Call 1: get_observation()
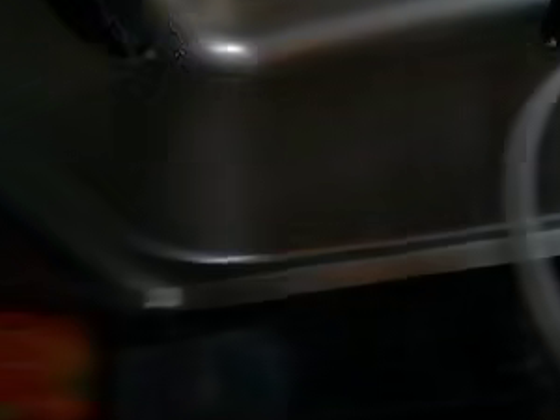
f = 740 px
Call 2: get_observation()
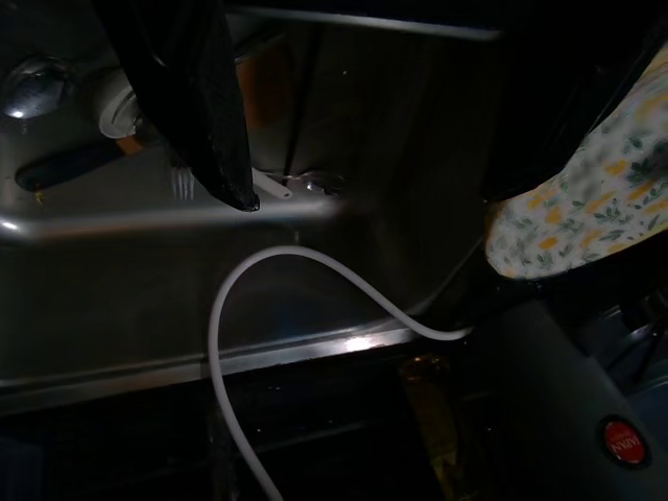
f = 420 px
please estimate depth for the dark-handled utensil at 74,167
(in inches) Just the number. 16.1
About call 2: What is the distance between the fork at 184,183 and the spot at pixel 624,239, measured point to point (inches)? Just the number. 16.6
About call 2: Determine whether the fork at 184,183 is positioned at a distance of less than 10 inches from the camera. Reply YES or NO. NO
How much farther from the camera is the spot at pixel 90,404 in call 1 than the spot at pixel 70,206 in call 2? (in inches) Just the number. 3.9
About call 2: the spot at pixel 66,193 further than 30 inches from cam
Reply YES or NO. NO
